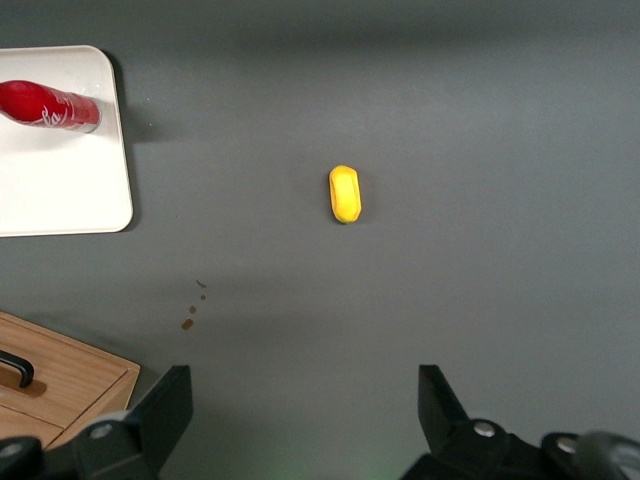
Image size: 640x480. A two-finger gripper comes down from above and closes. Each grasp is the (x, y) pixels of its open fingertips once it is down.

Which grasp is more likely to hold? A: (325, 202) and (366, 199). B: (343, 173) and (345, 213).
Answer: A

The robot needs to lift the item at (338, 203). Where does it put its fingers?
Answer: [[325, 195], [364, 191]]

